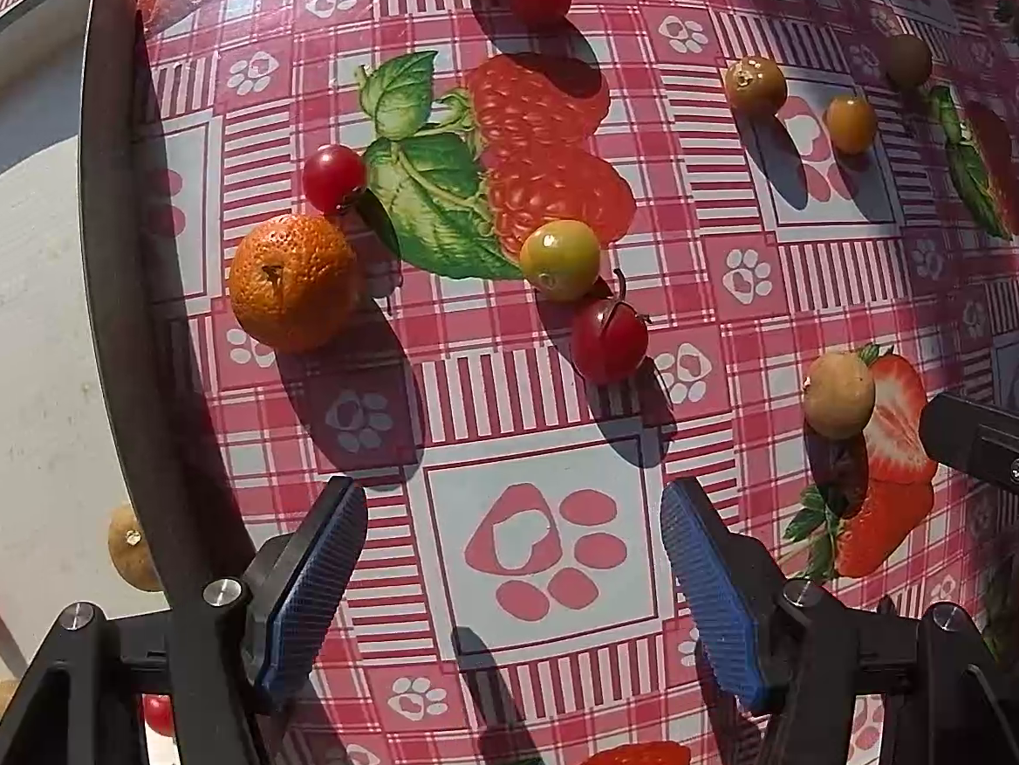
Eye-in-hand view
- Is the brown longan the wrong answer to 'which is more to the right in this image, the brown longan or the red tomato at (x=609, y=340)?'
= yes
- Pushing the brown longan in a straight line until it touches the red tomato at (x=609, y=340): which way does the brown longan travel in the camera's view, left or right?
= right
